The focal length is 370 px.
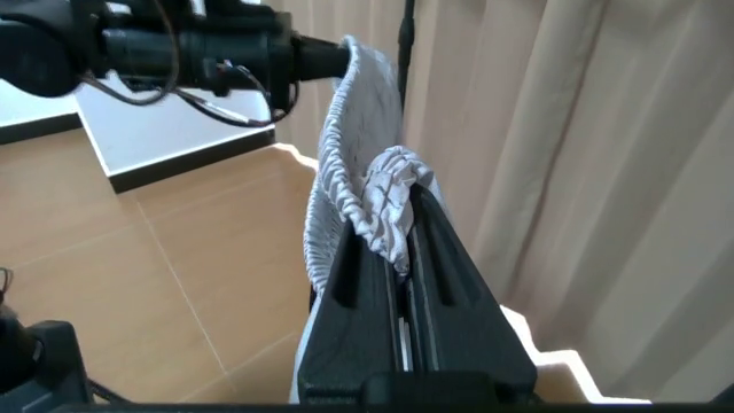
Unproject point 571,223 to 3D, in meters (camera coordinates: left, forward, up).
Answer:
(-0.460, 0.825, -0.032)

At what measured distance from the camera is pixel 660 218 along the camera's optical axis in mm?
705

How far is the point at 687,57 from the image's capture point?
1.932ft

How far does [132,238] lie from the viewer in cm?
141.7

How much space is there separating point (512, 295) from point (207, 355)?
0.90m

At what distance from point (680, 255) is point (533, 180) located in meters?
0.31

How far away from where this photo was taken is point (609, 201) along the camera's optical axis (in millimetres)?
766

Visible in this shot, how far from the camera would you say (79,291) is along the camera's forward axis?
120.2 cm

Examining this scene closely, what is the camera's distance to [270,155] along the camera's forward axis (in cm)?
192.6

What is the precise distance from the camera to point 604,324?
88.0cm

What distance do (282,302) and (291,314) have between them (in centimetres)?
6.1

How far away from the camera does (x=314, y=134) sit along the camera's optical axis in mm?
1632

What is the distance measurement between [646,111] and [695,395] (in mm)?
631

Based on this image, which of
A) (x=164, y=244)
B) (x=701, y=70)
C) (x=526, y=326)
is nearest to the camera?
(x=701, y=70)

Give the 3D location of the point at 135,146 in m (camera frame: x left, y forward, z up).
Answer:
(1.022, 1.624, 0.277)

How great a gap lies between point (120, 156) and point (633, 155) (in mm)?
1828

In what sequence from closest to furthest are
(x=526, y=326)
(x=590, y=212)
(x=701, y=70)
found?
1. (x=701, y=70)
2. (x=590, y=212)
3. (x=526, y=326)

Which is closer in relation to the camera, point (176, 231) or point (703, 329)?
point (703, 329)

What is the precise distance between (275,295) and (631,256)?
1.00 metres

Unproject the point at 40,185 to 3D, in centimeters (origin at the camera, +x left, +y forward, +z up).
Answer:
(150.6, 168.3, 10.9)

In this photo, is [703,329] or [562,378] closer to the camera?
[703,329]

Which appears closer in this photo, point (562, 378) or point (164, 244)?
point (562, 378)

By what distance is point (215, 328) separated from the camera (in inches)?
44.50
